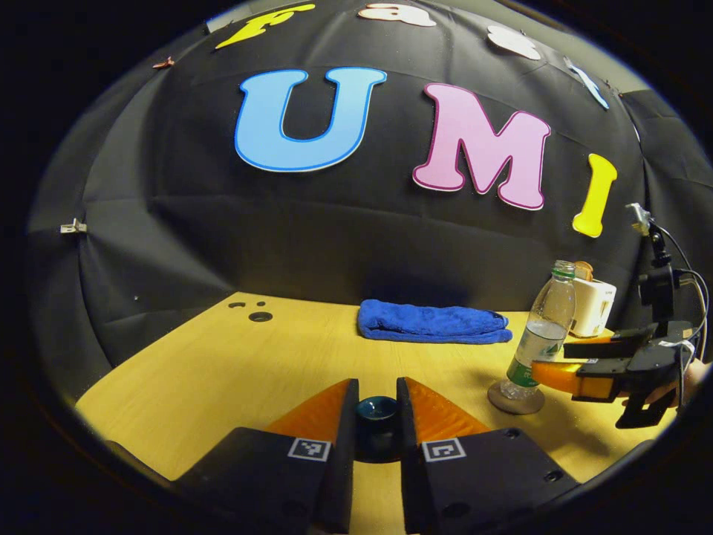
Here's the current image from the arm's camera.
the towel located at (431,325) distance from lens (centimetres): 52
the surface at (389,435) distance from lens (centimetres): 9
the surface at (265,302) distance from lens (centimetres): 64
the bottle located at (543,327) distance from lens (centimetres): 21
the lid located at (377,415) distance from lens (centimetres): 10
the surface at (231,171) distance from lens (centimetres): 47
